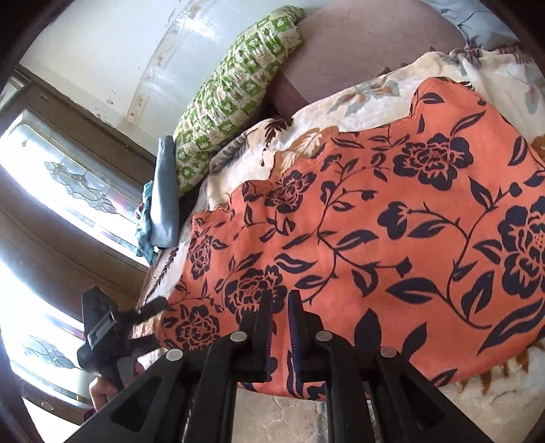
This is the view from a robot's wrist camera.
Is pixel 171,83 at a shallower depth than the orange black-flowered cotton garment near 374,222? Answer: No
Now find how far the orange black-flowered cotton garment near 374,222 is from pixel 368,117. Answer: 20.9 cm
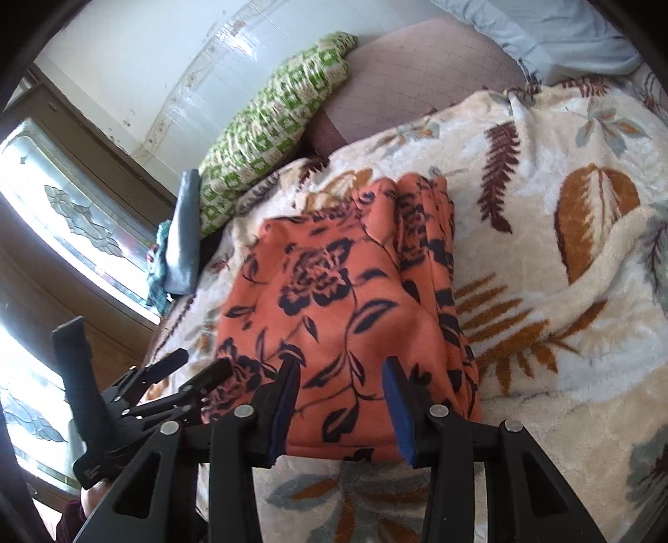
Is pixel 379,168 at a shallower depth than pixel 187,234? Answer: Yes
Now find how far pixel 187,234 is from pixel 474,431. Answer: 68.7 cm
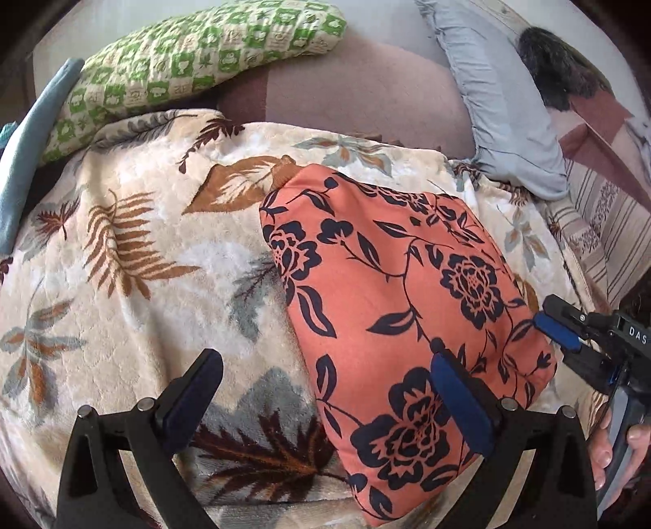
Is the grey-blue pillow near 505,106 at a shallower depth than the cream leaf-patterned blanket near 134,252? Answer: No
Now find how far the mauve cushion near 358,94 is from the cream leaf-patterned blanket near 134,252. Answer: 44.5 cm
